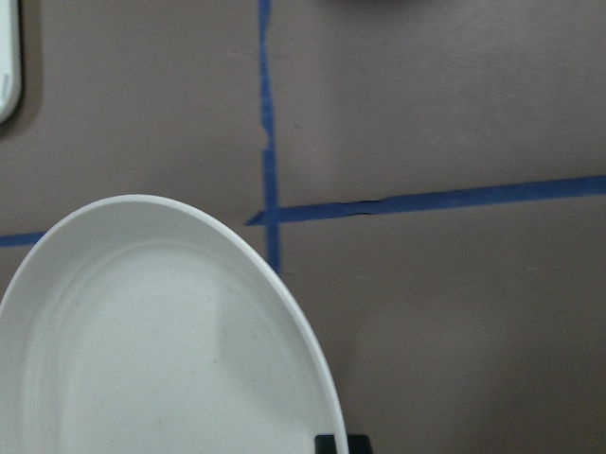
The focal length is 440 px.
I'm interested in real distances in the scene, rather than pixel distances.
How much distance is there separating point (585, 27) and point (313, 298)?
21.4 cm

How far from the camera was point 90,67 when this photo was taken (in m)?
0.348

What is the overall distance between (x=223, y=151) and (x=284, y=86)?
60mm

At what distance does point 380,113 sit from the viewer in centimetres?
26.8

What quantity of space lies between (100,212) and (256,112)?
136 millimetres

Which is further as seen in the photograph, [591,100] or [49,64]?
[49,64]

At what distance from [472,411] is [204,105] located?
25.7cm

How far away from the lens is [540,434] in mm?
225

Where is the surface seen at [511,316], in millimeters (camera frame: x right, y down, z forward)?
(111, 49, 234)

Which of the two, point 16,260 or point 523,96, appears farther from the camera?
point 16,260

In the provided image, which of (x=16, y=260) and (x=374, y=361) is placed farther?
(x=16, y=260)

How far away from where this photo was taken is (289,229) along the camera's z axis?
281 millimetres

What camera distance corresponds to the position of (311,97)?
0.284 meters

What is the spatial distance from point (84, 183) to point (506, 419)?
1.067 ft

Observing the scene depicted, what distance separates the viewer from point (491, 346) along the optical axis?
0.236 meters

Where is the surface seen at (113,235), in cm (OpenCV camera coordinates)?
(-8.9, 0.4, 20.4)

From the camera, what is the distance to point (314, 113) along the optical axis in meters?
0.282

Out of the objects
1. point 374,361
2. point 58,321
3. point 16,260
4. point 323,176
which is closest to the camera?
point 58,321

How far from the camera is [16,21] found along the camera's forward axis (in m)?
0.352

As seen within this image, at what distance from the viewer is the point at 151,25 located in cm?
33.2

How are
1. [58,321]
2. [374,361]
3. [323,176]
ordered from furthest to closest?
[323,176]
[374,361]
[58,321]

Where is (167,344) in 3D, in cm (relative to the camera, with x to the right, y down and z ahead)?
(-6.4, 5.6, 20.5)
